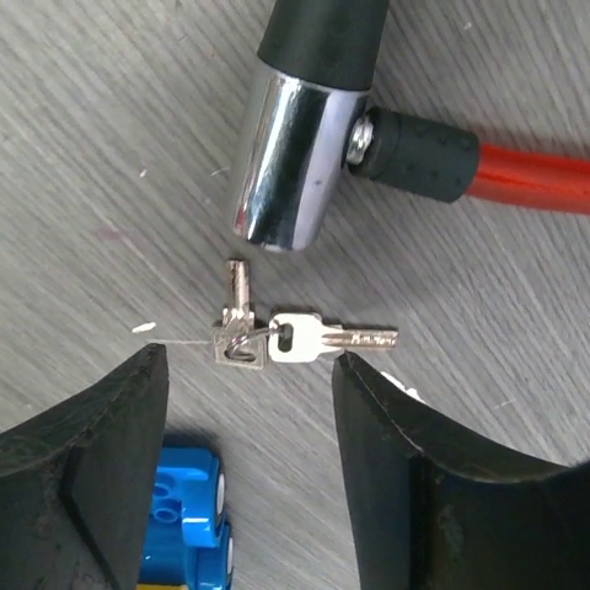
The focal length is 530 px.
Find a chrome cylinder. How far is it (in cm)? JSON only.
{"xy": [301, 113], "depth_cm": 10.6}
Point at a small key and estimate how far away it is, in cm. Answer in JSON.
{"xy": [316, 338], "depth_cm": 17.0}
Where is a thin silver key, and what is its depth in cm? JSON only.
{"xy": [240, 344], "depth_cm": 17.4}
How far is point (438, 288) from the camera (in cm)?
15.7
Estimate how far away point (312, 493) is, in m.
0.225
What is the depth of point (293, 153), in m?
0.111
